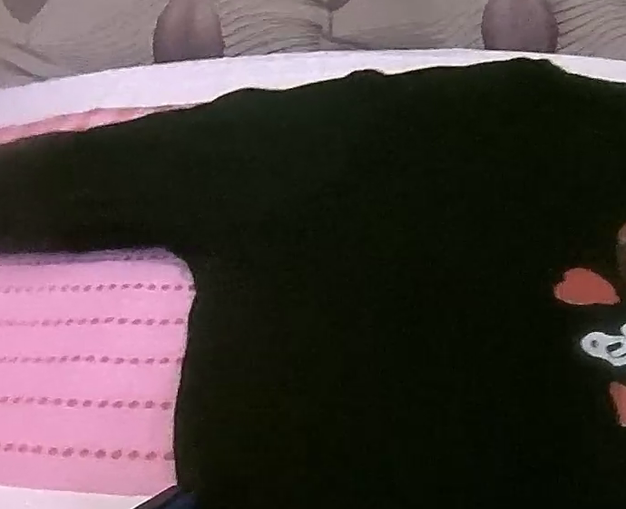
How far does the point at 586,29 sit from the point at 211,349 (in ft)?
1.30

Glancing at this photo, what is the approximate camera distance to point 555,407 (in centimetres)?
17.9

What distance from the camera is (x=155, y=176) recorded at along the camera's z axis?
32.7 cm

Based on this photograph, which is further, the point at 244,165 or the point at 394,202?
the point at 244,165

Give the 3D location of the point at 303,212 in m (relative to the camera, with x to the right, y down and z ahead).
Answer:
(-0.004, -0.017, 0.284)

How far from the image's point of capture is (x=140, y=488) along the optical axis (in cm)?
17.8

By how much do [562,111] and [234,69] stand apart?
0.24 m

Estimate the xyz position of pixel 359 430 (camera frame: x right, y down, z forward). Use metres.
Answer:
(0.012, 0.048, 0.182)

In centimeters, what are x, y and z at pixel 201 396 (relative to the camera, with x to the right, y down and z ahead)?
(-3.5, 4.2, 20.3)

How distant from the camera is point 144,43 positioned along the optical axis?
1.691 feet

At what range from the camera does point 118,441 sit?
194mm

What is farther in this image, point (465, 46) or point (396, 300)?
point (465, 46)

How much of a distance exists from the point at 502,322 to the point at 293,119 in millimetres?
188

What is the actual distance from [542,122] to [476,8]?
17.2cm

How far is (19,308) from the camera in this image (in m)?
0.26

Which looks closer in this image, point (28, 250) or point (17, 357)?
point (17, 357)

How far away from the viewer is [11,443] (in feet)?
0.65

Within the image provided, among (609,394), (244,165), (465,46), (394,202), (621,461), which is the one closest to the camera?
(621,461)

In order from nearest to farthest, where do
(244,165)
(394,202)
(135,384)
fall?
(135,384)
(394,202)
(244,165)

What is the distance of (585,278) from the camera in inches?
8.98

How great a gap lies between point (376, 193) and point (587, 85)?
175 mm

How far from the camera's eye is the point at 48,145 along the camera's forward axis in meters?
0.38

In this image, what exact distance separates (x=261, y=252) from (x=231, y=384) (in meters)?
0.07
